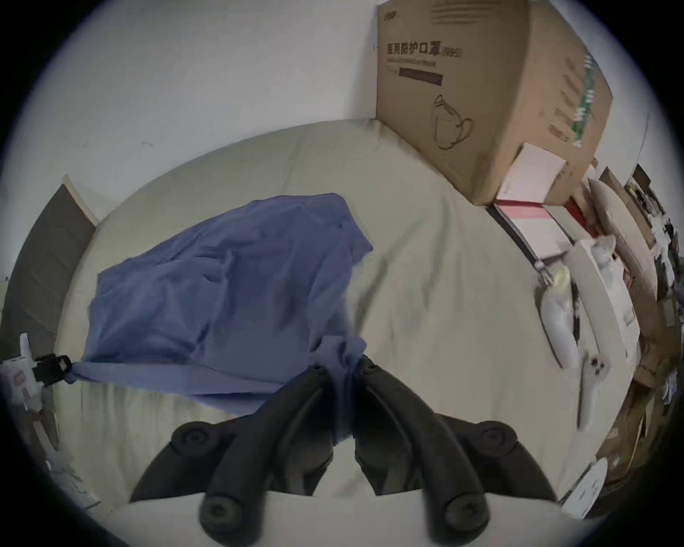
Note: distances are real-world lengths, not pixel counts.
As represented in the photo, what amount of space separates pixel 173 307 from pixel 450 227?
415mm

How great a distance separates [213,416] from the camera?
0.146 m

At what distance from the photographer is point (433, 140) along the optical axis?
1.254 ft

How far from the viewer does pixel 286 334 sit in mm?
190

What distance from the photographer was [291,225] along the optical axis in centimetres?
26.5

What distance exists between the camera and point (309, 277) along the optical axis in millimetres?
225

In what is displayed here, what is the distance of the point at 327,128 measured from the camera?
1.852 feet

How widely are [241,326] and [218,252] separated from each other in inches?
4.58

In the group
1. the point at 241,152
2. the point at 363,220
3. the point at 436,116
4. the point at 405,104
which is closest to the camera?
the point at 363,220

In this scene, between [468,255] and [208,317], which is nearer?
[208,317]

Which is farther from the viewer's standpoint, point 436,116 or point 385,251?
point 436,116

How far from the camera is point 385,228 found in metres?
0.288

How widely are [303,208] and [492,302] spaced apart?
29.4cm

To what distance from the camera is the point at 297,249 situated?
24.4 cm

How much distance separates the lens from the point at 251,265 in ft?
0.765

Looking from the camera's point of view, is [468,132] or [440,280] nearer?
[440,280]

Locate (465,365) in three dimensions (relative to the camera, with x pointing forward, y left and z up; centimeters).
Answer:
(18.0, -13.5, -10.1)

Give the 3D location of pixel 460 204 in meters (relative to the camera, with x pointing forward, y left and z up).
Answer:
(0.323, -0.222, 0.129)

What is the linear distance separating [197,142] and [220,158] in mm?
210

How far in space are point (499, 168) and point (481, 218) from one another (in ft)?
0.332

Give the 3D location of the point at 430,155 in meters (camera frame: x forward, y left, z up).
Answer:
(0.412, -0.219, 0.292)

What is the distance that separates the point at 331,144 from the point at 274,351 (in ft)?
1.685

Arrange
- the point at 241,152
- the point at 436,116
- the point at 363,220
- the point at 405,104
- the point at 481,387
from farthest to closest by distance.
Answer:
the point at 241,152, the point at 405,104, the point at 436,116, the point at 363,220, the point at 481,387
